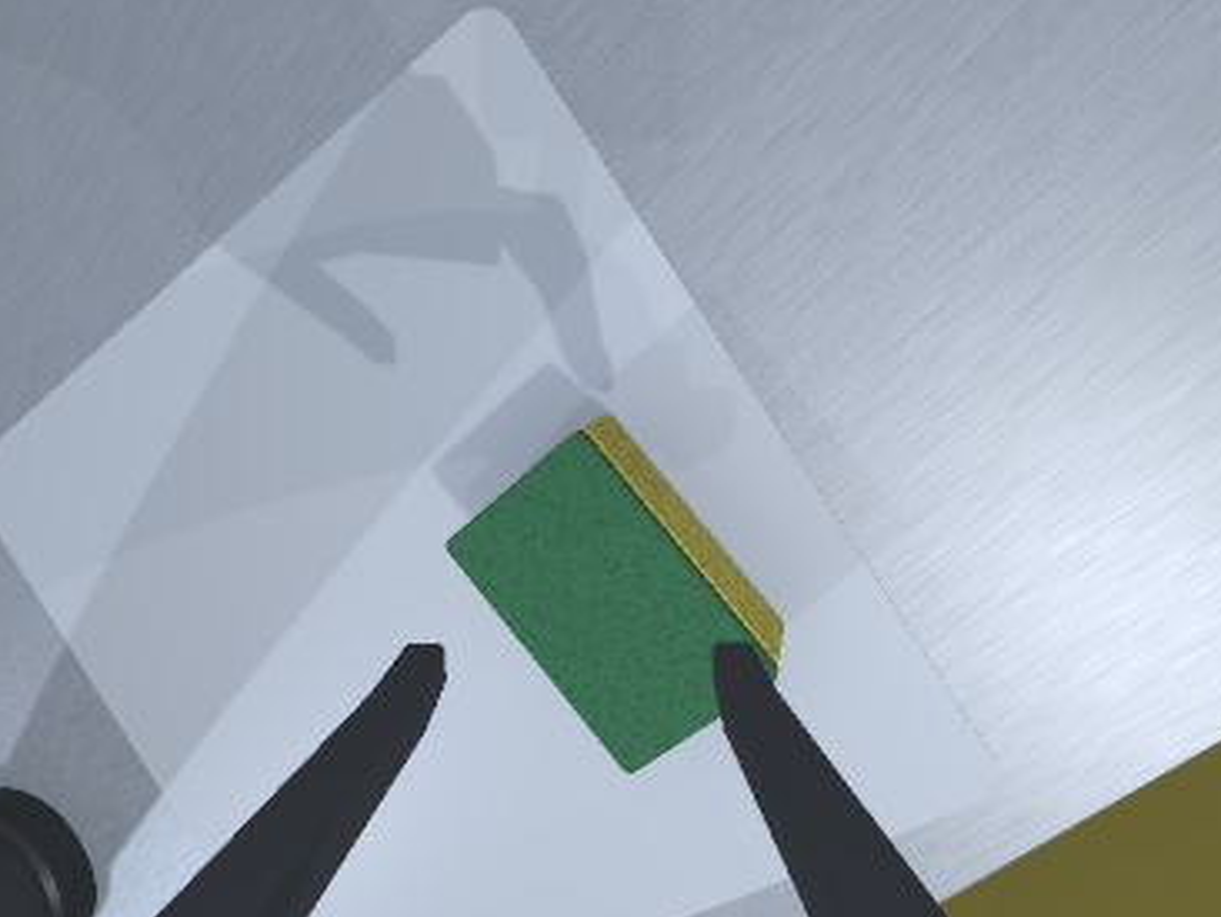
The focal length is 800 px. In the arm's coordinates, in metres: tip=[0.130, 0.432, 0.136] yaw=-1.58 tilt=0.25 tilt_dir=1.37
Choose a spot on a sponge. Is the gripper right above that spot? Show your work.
Sponge: pixel (615, 591)
Spot straight below the gripper: (653, 549)
Error right in the image ≈ -0.012 m
Error up in the image ≈ -0.014 m
Image right, in the arm's axes = (cos(yaw), sin(yaw)) = (cos(-1.58), sin(-1.58)) = (-0.009, -1.000)
Image up, in the arm's axes = (-sin(yaw), cos(yaw)) = (1.000, -0.009)
Move = error right × image right + error up × image up = -0.012 × (-0.009, -1.000) + (-0.014) × (1.000, -0.009) = (-0.014, 0.012) m
Goal = tip + move = (0.130, 0.432) + (-0.014, 0.012) = (0.116, 0.444) m
Length of the move = √((-0.014)² + 0.012²) = 0.018 m
Lined up (within 0.02 m)? 0.018 < 0.02, so yes
